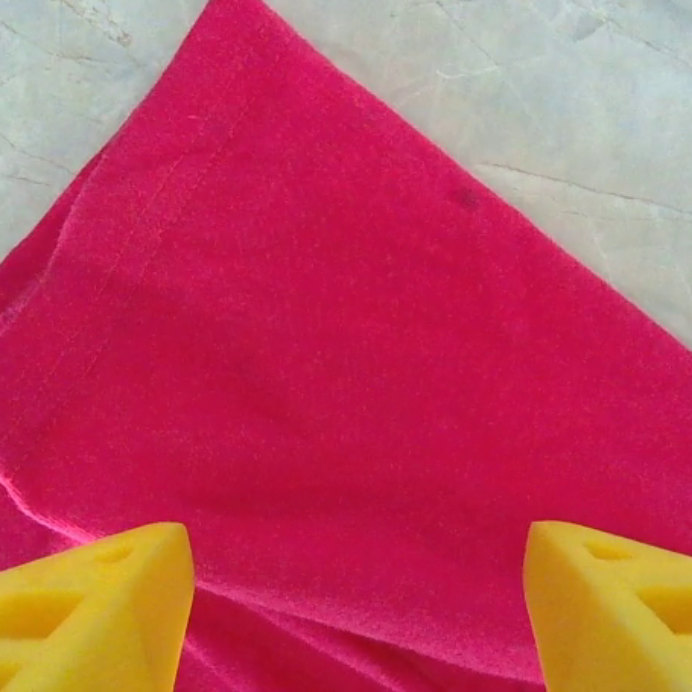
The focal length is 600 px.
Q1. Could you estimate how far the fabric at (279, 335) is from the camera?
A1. 16.4 cm or so.

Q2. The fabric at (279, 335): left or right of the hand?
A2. Left for the fabric at (279, 335).

